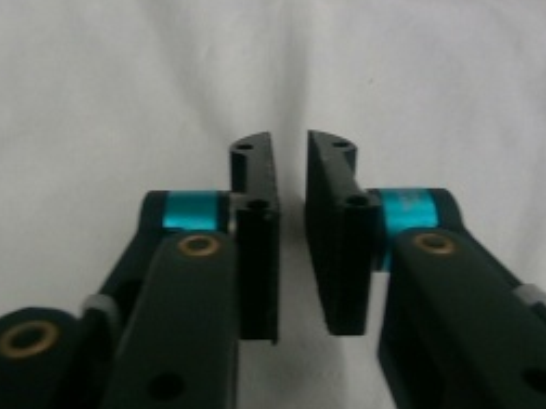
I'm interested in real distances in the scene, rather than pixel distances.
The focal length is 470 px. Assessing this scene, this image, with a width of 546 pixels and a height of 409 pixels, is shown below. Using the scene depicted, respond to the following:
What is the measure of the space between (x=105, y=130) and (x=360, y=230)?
0.281 ft

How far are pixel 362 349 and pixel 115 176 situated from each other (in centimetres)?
7.8

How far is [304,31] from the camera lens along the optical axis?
0.511ft

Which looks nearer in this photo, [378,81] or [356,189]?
[356,189]

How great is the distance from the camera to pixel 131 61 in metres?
0.147

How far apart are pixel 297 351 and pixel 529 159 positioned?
0.086 meters

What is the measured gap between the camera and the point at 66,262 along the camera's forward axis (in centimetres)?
11.5

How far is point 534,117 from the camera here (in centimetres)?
14.3

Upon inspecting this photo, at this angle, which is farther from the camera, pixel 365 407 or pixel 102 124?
pixel 102 124

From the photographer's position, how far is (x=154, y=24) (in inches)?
6.10

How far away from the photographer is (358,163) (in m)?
0.133

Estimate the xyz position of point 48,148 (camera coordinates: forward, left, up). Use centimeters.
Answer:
(13.1, 6.4, 1.6)

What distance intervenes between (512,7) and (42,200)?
0.164m

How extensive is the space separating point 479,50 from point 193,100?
94 millimetres

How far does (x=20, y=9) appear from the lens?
0.511 feet

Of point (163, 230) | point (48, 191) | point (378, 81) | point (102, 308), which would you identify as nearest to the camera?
point (102, 308)

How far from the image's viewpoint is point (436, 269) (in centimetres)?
6.8

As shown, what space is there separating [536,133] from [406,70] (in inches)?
1.66

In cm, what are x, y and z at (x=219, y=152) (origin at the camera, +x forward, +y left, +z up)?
(13.2, 1.5, 1.5)

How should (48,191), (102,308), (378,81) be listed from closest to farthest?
1. (102,308)
2. (48,191)
3. (378,81)

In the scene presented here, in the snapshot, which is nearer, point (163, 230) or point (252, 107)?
point (163, 230)

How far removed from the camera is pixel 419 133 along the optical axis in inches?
5.46

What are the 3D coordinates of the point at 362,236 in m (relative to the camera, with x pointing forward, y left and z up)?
(0.084, -0.016, -0.006)
